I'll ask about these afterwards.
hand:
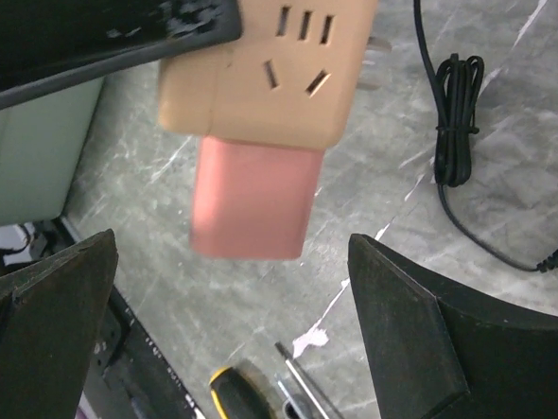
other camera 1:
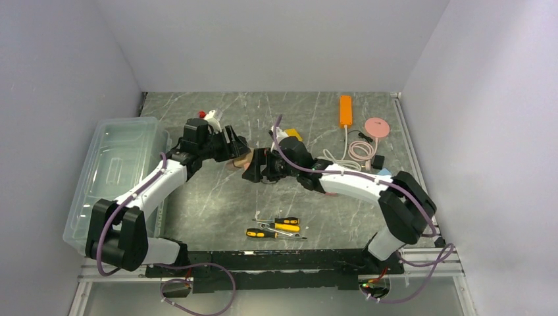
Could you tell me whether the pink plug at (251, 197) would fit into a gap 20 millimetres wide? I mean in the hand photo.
Nope.
